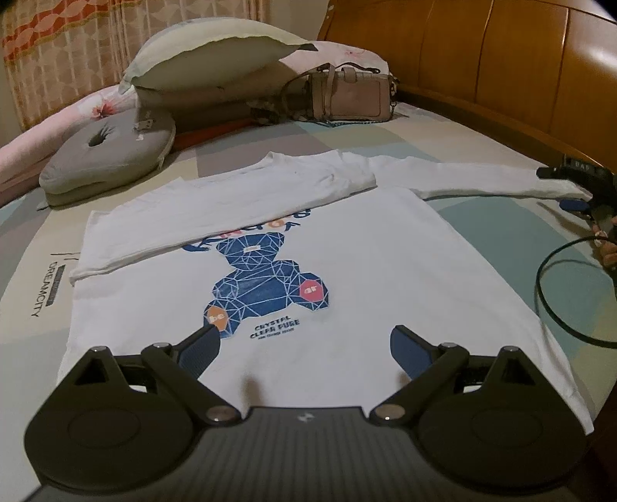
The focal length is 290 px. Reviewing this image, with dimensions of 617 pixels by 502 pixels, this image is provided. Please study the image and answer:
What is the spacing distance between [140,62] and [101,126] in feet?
0.640

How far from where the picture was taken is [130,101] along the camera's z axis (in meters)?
0.546

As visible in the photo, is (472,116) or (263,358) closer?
(263,358)

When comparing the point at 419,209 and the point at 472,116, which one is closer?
the point at 419,209

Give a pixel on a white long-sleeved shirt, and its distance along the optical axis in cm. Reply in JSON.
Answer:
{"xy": [378, 266], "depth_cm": 24.7}

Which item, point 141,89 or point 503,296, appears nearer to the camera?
point 503,296

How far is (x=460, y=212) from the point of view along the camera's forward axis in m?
0.312

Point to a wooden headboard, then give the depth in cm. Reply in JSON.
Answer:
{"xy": [501, 73], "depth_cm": 49.9}

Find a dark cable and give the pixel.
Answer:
(543, 300)

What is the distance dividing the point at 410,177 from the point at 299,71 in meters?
0.504

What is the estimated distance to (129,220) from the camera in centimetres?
33.4

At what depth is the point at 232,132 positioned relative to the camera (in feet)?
1.998

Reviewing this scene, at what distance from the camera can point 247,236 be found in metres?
0.287

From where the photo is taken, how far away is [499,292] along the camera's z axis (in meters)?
0.212

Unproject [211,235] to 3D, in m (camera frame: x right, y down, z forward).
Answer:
(-0.100, -0.026, 0.296)

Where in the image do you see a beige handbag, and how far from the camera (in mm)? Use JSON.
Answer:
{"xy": [351, 94], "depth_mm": 611}

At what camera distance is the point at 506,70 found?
1.581ft

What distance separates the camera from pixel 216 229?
0.989ft

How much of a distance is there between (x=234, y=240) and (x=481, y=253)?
0.254 meters

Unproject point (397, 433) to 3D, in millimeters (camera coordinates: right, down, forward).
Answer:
(20, 38, 52)

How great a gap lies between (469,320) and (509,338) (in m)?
0.039

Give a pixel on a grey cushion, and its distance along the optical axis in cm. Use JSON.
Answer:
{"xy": [108, 151], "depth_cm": 41.4}
